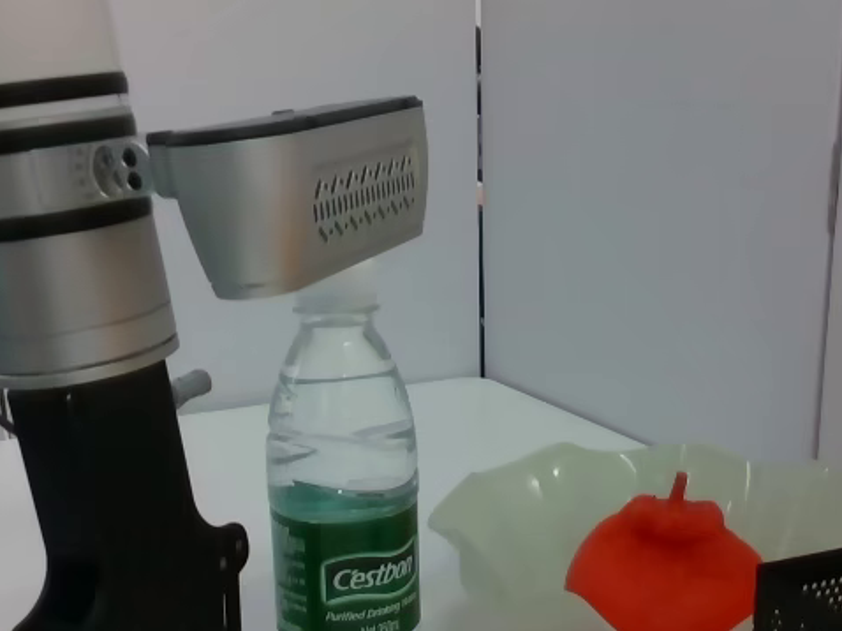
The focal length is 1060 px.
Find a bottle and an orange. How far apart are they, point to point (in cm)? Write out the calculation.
Bottle: at (340, 529), depth ≈ 40.2 cm
Orange: at (668, 573), depth ≈ 42.8 cm
Gap in the image plane ≈ 13.0 cm
Depth gap = 42.8 - 40.2 = 2.6 cm
Distance = √(gap in the image plane² + depth gap²) = √(13.0² + 2.6²) = 13.3 cm
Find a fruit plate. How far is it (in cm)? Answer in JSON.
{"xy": [522, 510], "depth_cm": 53.5}
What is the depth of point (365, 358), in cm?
40.4
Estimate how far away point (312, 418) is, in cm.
39.9
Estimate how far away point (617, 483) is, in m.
0.557
